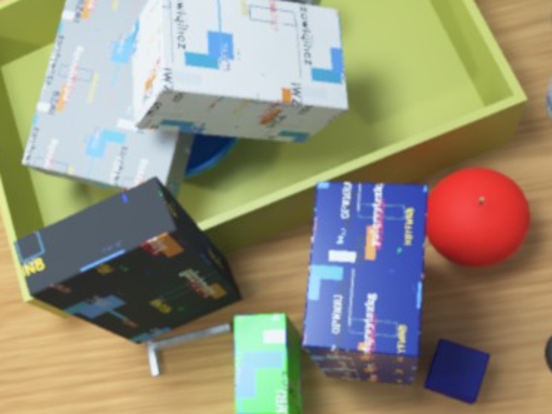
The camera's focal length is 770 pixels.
the box at (236, 66) camera depth: 50.2 centimeters.
range to the cube at (457, 371): 53.7 centimeters.
depth to point (386, 70): 64.7 centimeters.
point (352, 318) z-depth: 42.3 centimeters.
